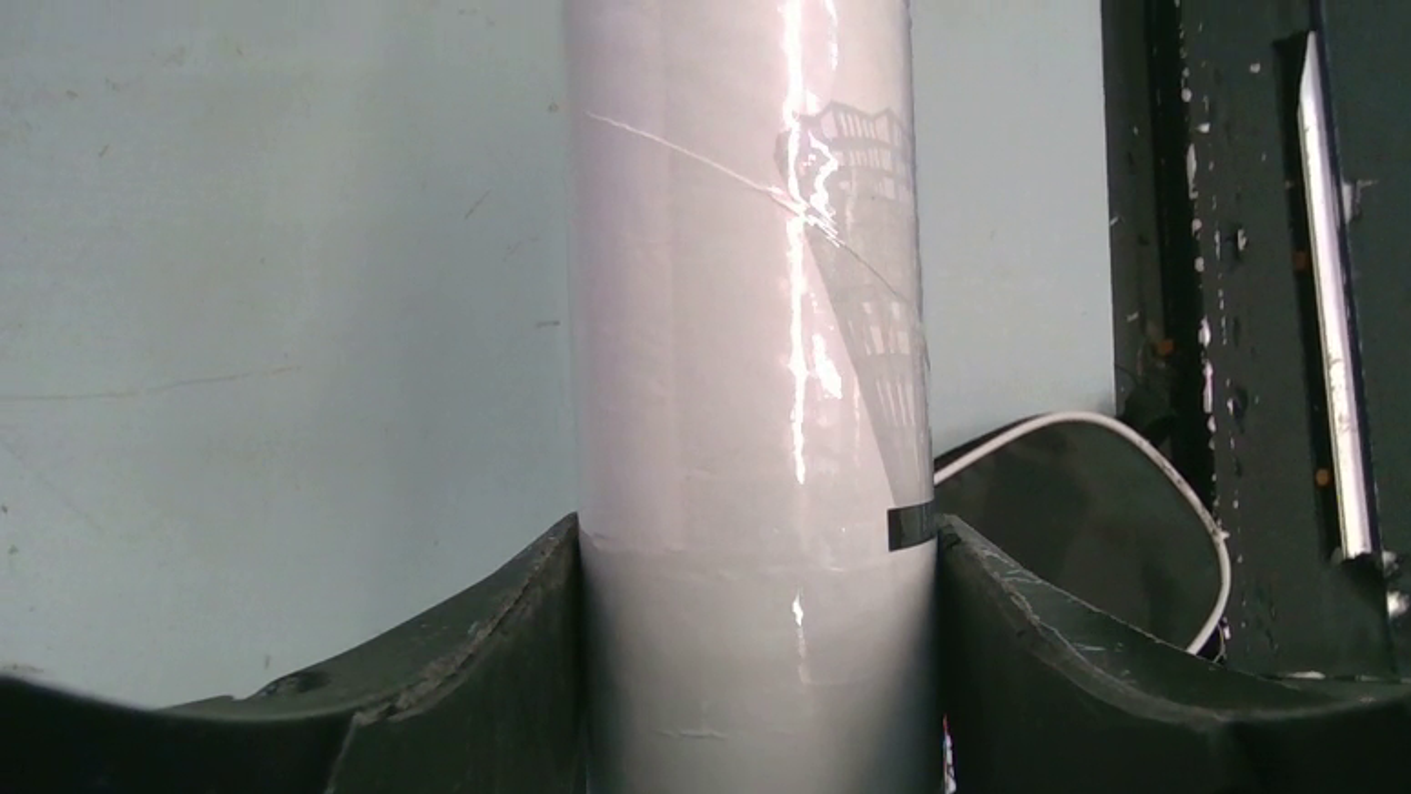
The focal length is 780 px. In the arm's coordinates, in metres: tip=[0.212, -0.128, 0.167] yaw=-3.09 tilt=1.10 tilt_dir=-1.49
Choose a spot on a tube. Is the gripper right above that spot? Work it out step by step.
Tube: pixel (758, 541)
Where the gripper would land: (767, 533)
Gap right in the image ≈ 0.002 m
Gap up in the image ≈ -0.006 m
Image right, in the arm's axes = (cos(yaw), sin(yaw)) = (cos(-3.09), sin(-3.09)) = (-0.999, -0.052)
Image up, in the arm's axes = (-sin(yaw), cos(yaw)) = (0.052, -0.999)
Move = gap right × image right + gap up × image up = 0.002 × (-0.999, -0.052) + (-0.006) × (0.052, -0.999) = (-0.002, 0.006) m
Target = tip + move = (0.212, -0.128) + (-0.002, 0.006) = (0.210, -0.122) m
Length of the move = √((-0.002)² + 0.006²) = 0.006 m
Lined up (within 0.02 m)? 0.006 < 0.02, so yes
